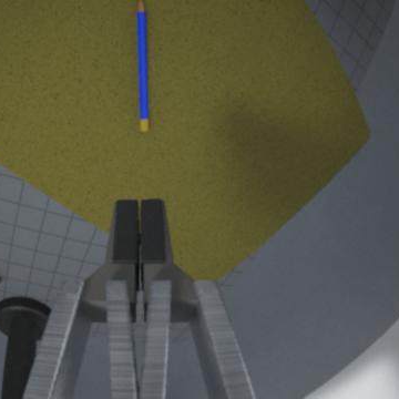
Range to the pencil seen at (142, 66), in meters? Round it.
0.23 m, roughly.
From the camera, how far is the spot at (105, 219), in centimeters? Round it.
Depth: 31 cm.
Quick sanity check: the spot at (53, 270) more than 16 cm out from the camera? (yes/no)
Yes
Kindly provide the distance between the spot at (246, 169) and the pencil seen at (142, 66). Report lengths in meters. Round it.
That's roughly 0.16 m.
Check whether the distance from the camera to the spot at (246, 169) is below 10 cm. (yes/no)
No
